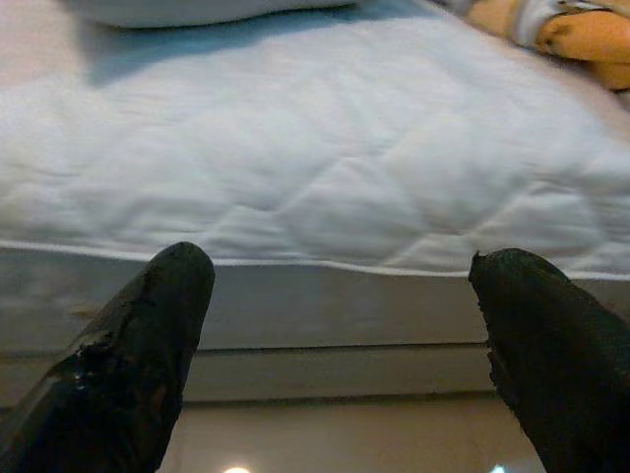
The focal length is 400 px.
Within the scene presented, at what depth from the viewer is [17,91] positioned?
14.69 inches

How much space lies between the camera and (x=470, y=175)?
0.361m

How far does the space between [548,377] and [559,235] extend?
0.366 meters

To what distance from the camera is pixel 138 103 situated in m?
0.372

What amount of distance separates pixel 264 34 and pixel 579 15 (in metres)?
0.331

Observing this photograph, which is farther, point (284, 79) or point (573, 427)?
point (284, 79)

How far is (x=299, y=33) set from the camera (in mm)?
455

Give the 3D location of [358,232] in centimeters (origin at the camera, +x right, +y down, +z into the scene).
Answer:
(4.1, 0.0, 36.6)

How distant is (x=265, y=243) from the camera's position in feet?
1.165

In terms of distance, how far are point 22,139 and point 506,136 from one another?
1.430ft

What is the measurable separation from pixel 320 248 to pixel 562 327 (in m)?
0.299

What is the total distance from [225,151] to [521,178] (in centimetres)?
26.8

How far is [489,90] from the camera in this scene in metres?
0.402

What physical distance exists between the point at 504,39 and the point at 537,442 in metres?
0.507

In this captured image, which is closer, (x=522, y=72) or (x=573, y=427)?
(x=573, y=427)

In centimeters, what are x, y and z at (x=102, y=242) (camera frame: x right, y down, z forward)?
(-18.7, 1.0, 35.3)

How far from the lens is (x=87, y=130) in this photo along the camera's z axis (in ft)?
1.166

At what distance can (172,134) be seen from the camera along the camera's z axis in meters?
0.357

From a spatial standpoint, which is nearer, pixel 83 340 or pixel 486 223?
pixel 83 340

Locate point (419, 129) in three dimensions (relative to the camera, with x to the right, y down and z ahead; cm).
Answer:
(9.9, -9.5, 37.1)

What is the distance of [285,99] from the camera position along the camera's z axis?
38.3 cm
